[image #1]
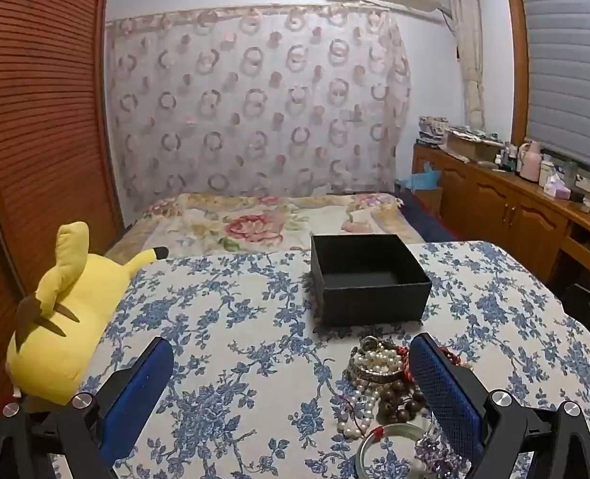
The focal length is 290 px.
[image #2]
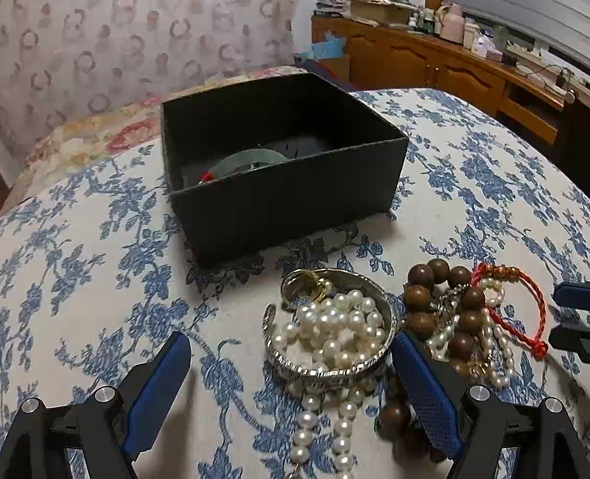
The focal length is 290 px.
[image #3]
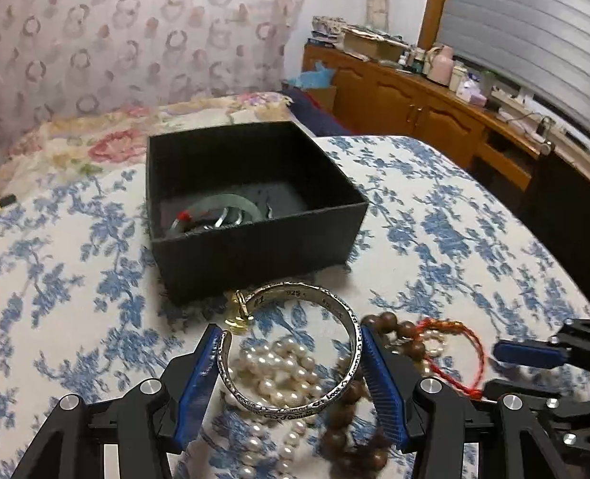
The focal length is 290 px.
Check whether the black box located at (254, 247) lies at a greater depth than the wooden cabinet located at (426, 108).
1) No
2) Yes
1) No

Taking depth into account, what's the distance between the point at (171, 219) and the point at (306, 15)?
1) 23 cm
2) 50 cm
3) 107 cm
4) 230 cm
4) 230 cm

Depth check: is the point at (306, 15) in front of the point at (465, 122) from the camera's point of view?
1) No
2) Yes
1) No

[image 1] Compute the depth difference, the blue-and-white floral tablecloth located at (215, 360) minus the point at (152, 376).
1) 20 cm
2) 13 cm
1) 20 cm

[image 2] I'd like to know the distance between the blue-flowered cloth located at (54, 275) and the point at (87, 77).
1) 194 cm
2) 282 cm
1) 194 cm

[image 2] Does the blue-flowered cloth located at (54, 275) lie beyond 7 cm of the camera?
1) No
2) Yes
2) Yes

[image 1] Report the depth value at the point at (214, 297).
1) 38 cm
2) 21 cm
1) 38 cm

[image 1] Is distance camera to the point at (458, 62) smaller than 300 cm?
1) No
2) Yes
2) Yes

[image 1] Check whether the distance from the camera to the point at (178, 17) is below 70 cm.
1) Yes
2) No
2) No

